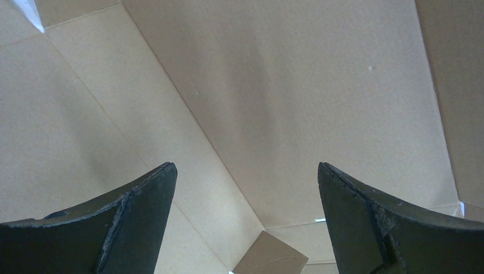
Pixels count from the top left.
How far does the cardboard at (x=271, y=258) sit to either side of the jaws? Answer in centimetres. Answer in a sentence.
Taken left-right from the claw, the cardboard at (x=271, y=258) is located 2.6 cm to the right.
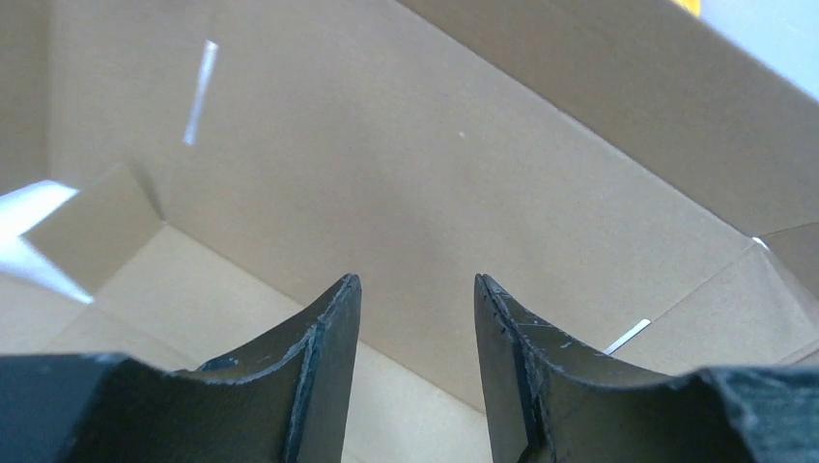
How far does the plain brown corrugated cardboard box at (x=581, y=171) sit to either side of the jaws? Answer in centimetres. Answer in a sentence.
Taken left-right from the claw, the plain brown corrugated cardboard box at (x=581, y=171) is located 7.1 cm to the right.
